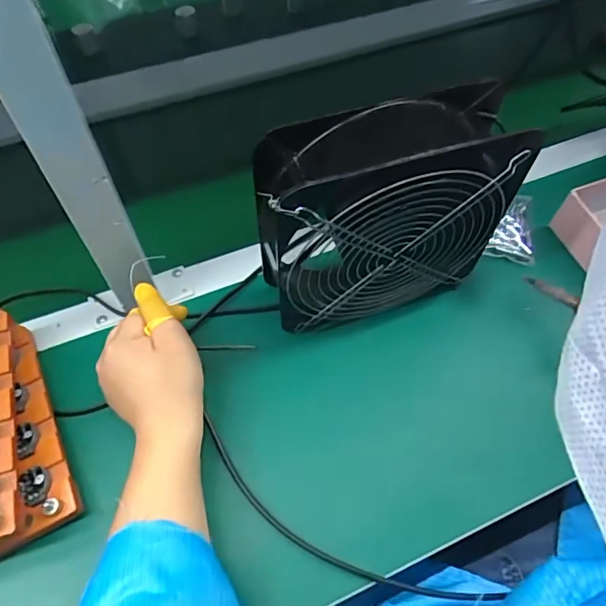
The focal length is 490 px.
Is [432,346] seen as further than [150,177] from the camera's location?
No

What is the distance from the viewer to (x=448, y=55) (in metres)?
0.772

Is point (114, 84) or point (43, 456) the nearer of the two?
point (43, 456)

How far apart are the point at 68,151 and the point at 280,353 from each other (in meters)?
0.247

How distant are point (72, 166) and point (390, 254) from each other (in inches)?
9.62

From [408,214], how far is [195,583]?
291 millimetres

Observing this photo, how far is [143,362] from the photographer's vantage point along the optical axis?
0.378m

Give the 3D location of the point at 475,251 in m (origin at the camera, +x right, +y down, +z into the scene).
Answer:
(0.157, -0.047, 0.446)

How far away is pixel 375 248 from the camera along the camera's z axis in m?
0.385

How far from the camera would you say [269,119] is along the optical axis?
75.6cm

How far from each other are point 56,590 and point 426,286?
40.2cm

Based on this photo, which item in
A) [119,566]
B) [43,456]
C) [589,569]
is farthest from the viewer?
[43,456]

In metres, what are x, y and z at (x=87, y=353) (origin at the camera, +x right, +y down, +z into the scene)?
(-0.206, 0.049, 0.469)

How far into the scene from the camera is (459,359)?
480 millimetres

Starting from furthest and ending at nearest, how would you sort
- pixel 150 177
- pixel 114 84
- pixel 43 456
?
pixel 150 177 → pixel 114 84 → pixel 43 456

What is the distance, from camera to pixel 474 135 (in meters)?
0.386

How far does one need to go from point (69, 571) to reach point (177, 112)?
0.576 meters

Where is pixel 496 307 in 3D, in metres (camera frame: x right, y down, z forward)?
(0.196, 0.005, 0.497)

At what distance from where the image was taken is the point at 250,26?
78.4 cm

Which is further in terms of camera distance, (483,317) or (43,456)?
(483,317)

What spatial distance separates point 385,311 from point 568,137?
0.377 meters

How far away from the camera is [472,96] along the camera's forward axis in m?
0.365

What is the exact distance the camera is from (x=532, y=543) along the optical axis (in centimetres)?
48.0
